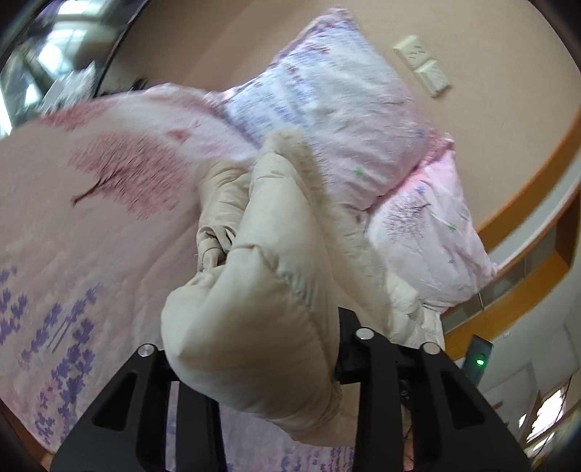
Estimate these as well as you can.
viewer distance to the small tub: small tub not visible
socket plate position in the image: x=423, y=69
